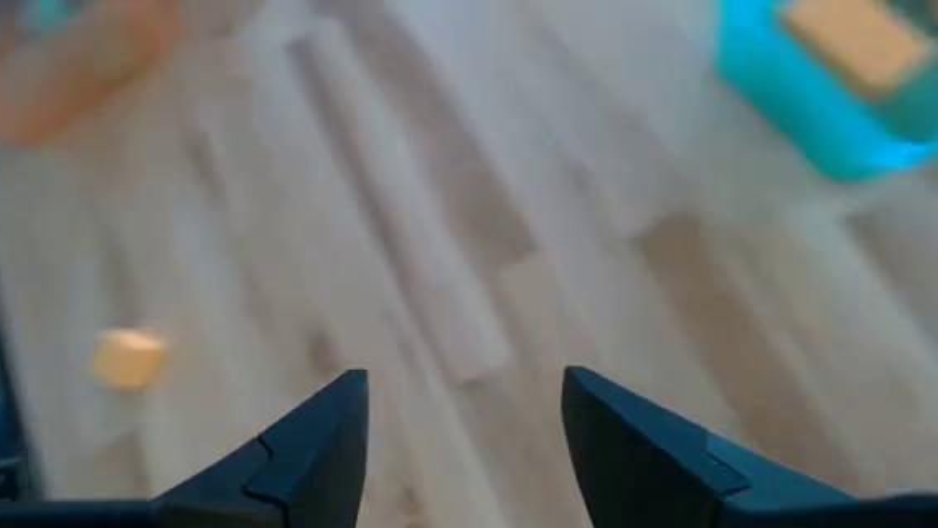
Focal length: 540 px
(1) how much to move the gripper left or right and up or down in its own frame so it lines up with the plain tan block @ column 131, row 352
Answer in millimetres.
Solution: Shift 211 mm to the left and 107 mm down.
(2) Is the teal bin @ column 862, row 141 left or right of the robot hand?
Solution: Looks like right.
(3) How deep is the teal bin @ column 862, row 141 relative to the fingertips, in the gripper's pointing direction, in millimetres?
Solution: Looks like 136 mm.
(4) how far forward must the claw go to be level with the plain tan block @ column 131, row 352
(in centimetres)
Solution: 23.2 cm or so.
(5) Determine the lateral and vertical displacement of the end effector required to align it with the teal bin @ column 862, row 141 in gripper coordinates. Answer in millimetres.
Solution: Aligning the claw with the teal bin @ column 862, row 141 in the gripper frame takes 175 mm to the right and 39 mm up.
